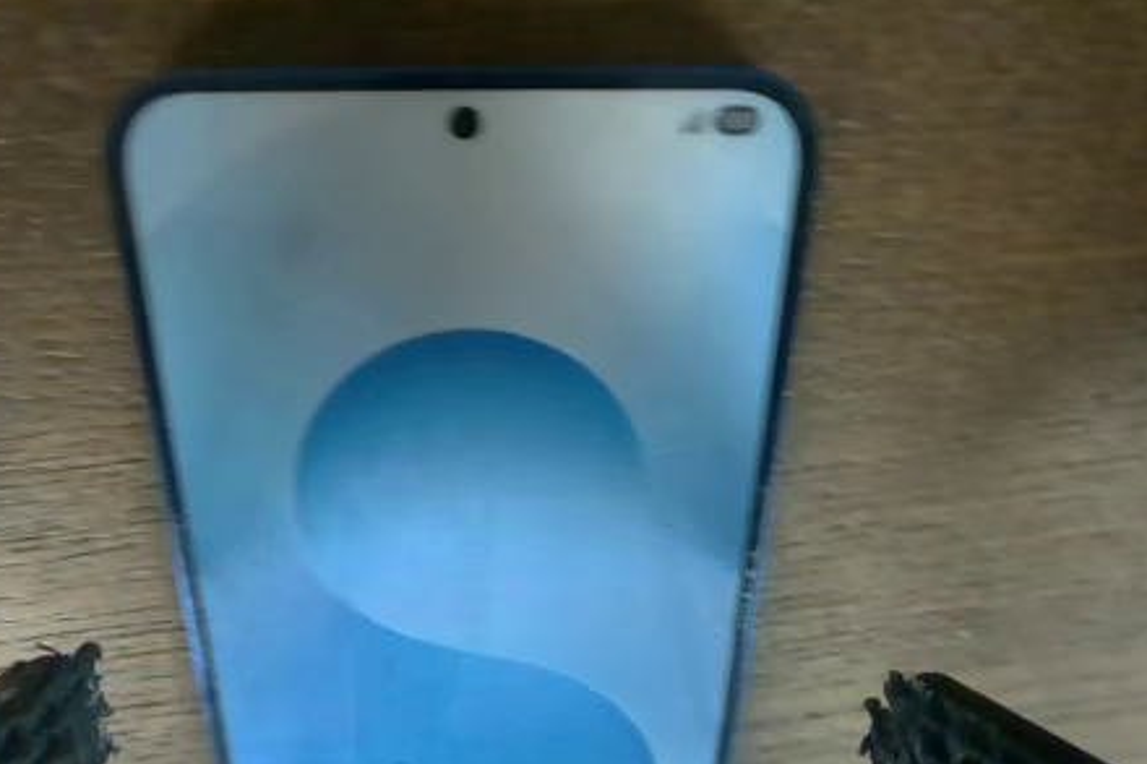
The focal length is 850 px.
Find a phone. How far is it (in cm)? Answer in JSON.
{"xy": [462, 262], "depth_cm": 9.4}
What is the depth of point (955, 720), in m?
0.084
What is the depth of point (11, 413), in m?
0.107
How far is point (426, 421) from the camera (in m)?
0.101
